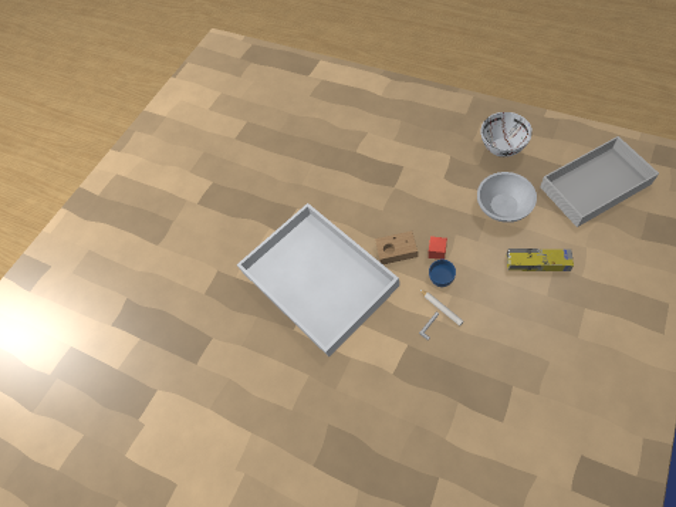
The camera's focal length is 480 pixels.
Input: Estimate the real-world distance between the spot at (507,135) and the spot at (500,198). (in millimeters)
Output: Around 151 mm.
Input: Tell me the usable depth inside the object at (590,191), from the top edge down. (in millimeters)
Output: Around 31 mm.
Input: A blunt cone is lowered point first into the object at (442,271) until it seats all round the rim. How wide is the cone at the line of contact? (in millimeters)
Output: Around 44 mm.
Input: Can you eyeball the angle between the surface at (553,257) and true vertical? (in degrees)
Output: Around 88 degrees.
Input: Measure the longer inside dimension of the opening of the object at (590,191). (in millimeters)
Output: Around 170 mm.
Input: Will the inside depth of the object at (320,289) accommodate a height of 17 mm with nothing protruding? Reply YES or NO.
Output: YES.
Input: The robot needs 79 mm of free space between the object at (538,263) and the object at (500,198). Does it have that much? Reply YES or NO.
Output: NO.
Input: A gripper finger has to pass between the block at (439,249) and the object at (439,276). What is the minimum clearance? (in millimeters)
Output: Around 9 mm.
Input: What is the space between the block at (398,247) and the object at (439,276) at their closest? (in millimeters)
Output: Around 34 mm.
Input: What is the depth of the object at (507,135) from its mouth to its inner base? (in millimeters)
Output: Around 48 mm.
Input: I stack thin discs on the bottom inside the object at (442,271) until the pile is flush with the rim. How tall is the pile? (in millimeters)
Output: Around 16 mm.
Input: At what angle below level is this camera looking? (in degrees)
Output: Around 61 degrees.
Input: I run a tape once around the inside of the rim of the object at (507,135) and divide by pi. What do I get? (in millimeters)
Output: Around 92 mm.
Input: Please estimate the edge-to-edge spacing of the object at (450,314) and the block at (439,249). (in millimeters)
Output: Around 65 mm.
